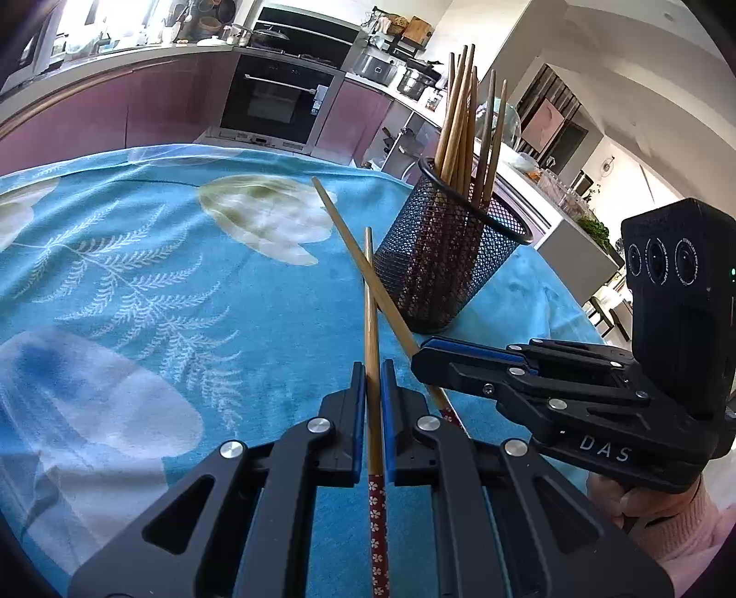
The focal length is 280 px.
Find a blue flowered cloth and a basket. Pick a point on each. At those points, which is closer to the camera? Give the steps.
Blue flowered cloth: pixel (182, 291), depth: about 13.6 cm
Basket: pixel (443, 248), depth: about 16.0 cm
Compare the depths: 13.6 < 16.0
Answer: blue flowered cloth
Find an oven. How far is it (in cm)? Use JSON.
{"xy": [282, 96], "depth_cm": 166.8}
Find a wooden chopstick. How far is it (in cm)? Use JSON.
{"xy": [382, 297], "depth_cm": 15.0}
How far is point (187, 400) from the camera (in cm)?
10.3
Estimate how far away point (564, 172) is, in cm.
336.8
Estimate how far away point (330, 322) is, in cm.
17.1
